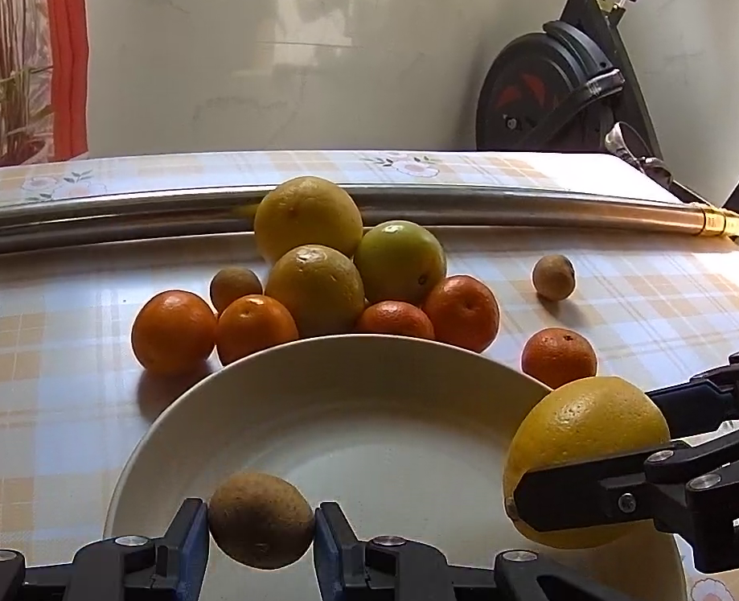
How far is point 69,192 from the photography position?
0.374 m

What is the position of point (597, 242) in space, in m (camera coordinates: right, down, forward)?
(0.179, -0.048, 0.448)

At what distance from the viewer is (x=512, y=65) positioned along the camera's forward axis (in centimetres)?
137.9

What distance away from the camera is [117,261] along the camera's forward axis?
1.027ft

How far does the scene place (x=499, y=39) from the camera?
5.048ft

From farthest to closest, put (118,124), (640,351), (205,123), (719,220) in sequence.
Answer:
1. (205,123)
2. (118,124)
3. (719,220)
4. (640,351)

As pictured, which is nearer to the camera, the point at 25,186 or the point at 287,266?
the point at 287,266

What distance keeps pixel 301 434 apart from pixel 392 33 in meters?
1.425

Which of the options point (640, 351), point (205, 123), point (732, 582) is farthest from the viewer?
point (205, 123)

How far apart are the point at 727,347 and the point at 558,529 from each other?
0.961ft

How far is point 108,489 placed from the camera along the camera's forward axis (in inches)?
7.65

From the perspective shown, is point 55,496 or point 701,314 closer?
point 55,496

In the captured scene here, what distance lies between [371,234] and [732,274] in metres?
0.366

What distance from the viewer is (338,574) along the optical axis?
0.339ft

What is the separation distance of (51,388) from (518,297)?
0.263m

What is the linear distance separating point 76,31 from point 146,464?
106.9cm

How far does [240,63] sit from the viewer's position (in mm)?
1341

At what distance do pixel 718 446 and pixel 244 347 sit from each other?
0.177 m

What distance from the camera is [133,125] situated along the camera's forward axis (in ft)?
4.282

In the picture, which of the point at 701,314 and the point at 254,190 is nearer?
the point at 254,190

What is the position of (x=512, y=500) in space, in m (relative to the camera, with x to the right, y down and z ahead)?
(0.046, 0.059, 0.175)

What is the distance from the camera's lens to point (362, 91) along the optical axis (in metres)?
1.509

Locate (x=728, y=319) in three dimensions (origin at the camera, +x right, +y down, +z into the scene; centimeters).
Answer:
(27.6, 0.6, 39.9)
